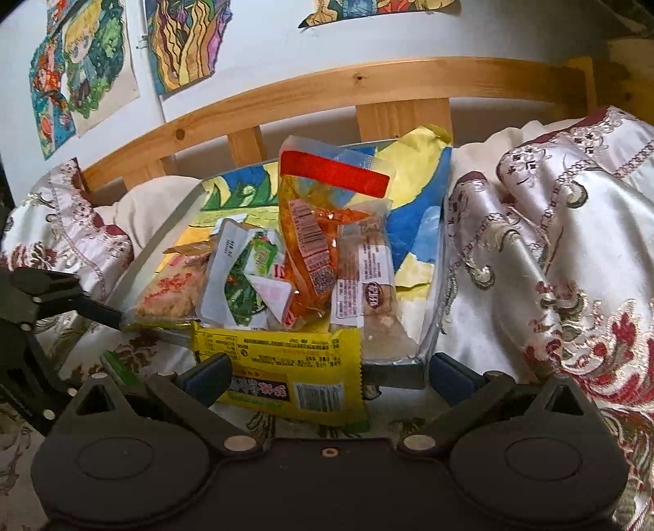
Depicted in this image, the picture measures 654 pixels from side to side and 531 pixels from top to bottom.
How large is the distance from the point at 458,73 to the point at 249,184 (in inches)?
12.18

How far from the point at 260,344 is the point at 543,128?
294 mm

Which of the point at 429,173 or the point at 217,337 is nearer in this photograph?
the point at 217,337

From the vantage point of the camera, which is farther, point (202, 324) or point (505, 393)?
point (202, 324)

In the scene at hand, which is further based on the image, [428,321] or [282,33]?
[282,33]

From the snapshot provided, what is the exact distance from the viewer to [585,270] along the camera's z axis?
4.65 inches

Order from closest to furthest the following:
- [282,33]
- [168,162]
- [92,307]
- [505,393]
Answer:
[505,393], [92,307], [282,33], [168,162]

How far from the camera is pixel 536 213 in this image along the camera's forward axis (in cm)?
16.9

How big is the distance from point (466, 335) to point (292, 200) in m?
0.126

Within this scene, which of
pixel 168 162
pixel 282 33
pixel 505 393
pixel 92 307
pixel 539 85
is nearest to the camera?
pixel 505 393

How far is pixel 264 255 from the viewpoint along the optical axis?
216 mm

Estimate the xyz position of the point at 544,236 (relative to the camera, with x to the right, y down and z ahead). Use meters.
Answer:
(0.139, -0.029, 0.162)

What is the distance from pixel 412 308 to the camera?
18.0cm

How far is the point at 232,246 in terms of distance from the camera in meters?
0.220

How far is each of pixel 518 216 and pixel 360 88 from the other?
25.9 cm

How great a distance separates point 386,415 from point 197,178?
468mm

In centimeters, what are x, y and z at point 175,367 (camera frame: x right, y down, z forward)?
(-13.0, 7.2, 22.7)

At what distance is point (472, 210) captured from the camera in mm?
193

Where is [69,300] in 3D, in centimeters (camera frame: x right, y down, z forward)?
(-22.4, 1.5, 19.1)

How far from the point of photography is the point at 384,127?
345 millimetres

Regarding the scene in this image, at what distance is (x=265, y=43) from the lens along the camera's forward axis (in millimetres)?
358

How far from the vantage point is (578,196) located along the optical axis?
0.426 ft

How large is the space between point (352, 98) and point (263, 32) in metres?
0.205
